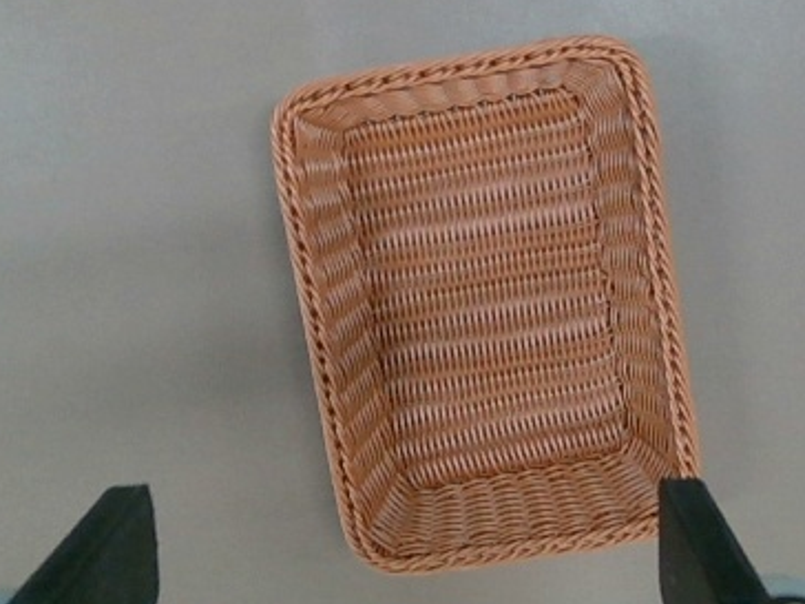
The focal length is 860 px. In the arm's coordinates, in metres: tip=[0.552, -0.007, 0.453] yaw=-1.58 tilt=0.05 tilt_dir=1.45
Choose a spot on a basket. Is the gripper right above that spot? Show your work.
Basket: pixel (472, 198)
Spot straight below the gripper: (476, 200)
Error right in the picture ≈ -0.002 m
Error up in the picture ≈ 0.002 m
Picture right, in the arm's axes = (cos(yaw), sin(yaw)) = (cos(-1.58), sin(-1.58)) = (-0.009, -1.000)
Picture up, in the arm's axes = (-sin(yaw), cos(yaw)) = (1.000, -0.009)
Move = error right × picture right + error up × picture up = -0.002 × (-0.009, -1.000) + 0.002 × (1.000, -0.009) = (0.002, 0.002) m
Goal = tip + move = (0.552, -0.007) + (0.002, 0.002) = (0.554, -0.005) m
Distance to move = √(0.002² + 0.002²) = 0.003 m
Lined up (within 0.02 m)? 0.003 < 0.02, so yes
